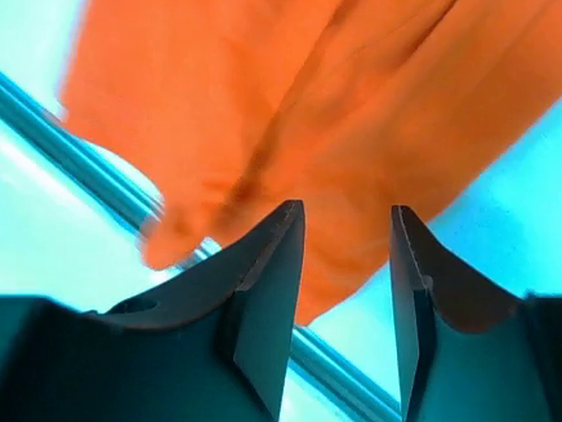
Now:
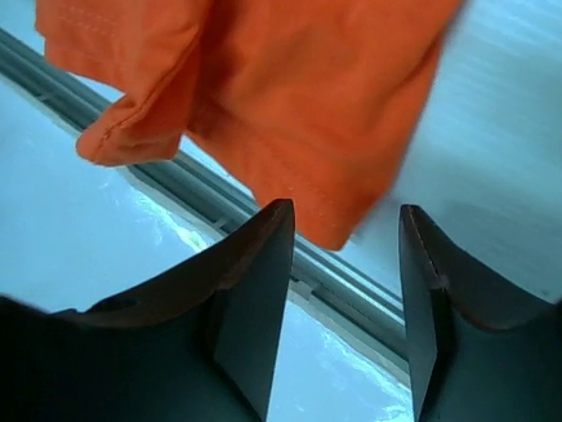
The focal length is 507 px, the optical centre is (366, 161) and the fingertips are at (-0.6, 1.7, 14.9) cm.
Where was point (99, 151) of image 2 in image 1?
[159, 257]
